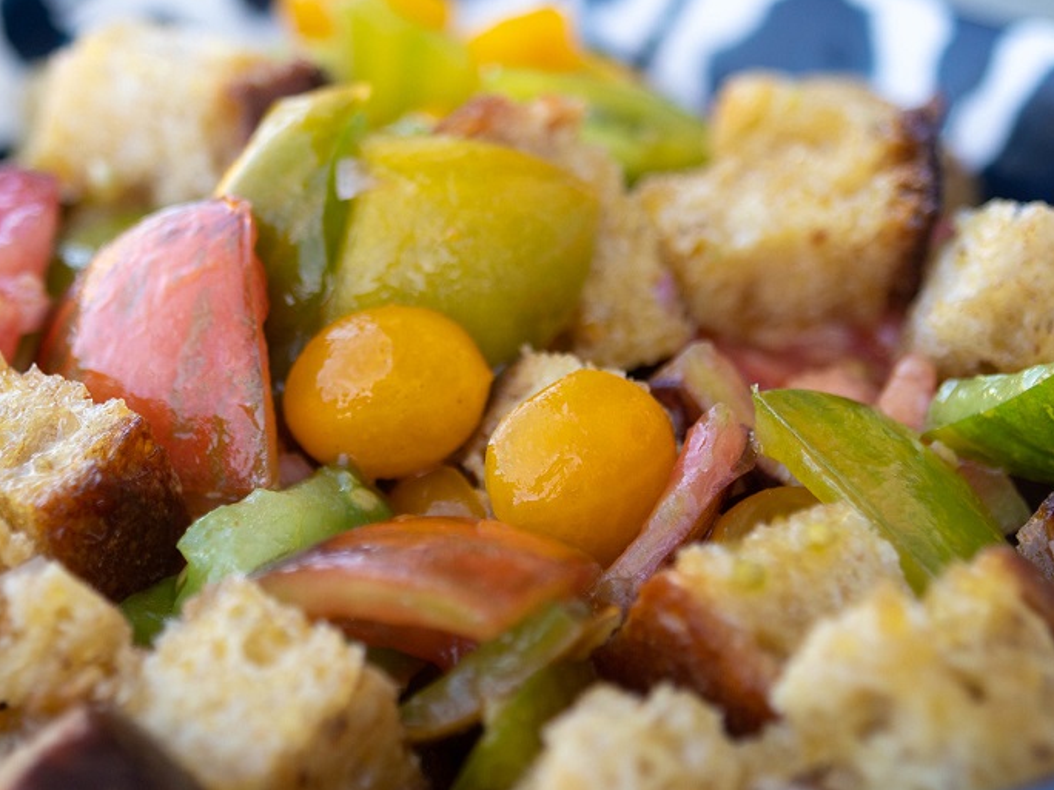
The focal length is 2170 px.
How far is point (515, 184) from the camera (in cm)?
23.1
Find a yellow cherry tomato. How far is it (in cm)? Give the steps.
Location: (387, 390)
Opposite edges: (285, 411), (489, 370)
Apparent size = √((489 − 285)² + (411 − 370)²) = 208 px
Physical size ≈ 2.1 cm
Depth = focal length × physical size ÷ apparent size = 2170 × 2.1 ÷ 208 = 21.9 cm
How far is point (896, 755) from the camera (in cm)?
16.9
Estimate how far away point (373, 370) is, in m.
0.21
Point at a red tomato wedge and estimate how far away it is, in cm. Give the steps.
Location: (429, 579)
Opposite edges: (259, 582), (595, 572)
Apparent size = √((595 − 259)² + (582 − 572)²) = 336 px
Physical size ≈ 3.0 cm
Depth = focal length × physical size ÷ apparent size = 2170 × 3.0 ÷ 336 = 19.4 cm
